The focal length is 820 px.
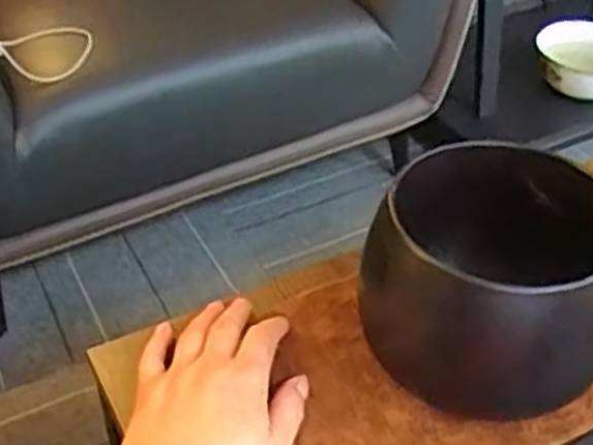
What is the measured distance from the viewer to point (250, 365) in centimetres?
46.8

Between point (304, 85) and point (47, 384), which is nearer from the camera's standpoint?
point (47, 384)

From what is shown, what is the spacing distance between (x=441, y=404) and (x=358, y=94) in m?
0.936

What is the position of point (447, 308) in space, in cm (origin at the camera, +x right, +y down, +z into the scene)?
(8.1, 4.6, 44.5)

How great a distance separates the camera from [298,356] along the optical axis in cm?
51.4

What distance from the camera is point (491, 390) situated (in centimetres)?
45.6

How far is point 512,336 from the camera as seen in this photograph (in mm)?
428

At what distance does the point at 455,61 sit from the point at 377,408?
1.036m

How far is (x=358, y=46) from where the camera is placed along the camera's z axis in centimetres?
133.4

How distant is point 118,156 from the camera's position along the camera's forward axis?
47.07 inches

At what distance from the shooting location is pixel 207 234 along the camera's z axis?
4.793 feet

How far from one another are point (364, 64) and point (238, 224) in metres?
0.361

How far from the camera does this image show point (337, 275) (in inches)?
22.78

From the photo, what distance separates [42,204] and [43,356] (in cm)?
22.5

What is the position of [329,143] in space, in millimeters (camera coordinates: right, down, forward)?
(54, -129, 1344)

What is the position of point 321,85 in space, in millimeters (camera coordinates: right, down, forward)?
(40, -221, 1327)

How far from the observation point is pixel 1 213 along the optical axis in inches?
46.25

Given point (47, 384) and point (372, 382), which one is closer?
point (372, 382)

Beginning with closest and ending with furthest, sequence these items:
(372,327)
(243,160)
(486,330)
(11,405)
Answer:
(486,330), (372,327), (11,405), (243,160)

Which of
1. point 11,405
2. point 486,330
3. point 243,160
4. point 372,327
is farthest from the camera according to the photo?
point 243,160

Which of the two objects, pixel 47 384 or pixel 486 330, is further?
pixel 47 384

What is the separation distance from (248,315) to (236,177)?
29.75 inches
